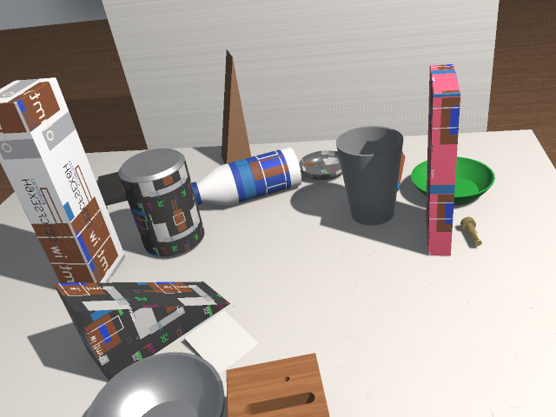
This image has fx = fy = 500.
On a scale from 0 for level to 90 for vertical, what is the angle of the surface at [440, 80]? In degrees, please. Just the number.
0
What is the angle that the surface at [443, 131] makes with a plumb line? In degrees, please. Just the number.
0
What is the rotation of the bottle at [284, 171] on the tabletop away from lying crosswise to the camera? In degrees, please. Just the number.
18
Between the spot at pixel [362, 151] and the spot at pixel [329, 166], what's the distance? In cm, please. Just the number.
12
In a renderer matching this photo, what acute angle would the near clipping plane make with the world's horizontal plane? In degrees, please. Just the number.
57
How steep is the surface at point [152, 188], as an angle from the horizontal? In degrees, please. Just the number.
90
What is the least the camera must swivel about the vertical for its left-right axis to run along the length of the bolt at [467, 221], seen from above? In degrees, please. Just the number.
89
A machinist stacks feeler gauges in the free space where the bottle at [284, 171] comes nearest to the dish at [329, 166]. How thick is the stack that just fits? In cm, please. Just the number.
1
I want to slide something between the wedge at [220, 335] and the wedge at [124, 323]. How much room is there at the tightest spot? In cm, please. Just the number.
1
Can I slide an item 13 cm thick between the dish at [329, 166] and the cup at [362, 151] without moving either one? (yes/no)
no
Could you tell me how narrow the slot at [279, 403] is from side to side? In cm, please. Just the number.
1
